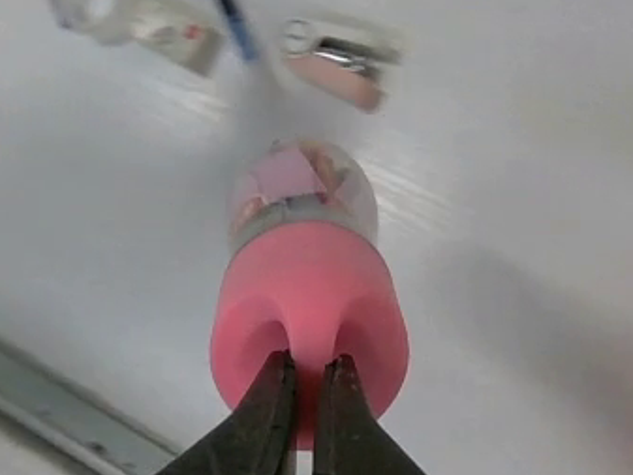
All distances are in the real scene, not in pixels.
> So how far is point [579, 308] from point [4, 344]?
15.6 in
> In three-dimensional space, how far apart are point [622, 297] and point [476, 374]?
3.7 in or so.
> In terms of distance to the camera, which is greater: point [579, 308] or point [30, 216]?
Point [30, 216] is the more distant one.
